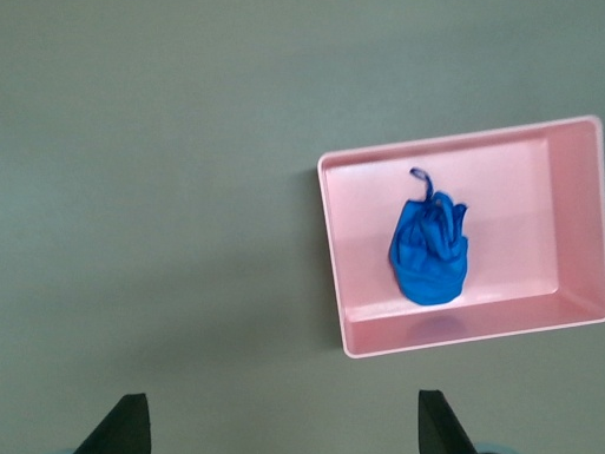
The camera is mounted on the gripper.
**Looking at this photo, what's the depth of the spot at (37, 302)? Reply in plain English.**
It's roughly 63.8 cm from the lens.

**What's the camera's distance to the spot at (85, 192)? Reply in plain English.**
Estimated at 61.9 cm.

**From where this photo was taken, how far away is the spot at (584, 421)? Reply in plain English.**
The depth is 63.7 cm.

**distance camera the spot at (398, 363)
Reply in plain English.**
About 63.5 cm.

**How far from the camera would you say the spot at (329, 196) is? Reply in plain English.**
About 61.3 cm.

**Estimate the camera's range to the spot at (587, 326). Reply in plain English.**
It's about 62.2 cm away.

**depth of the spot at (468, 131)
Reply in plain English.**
Around 59.6 cm.

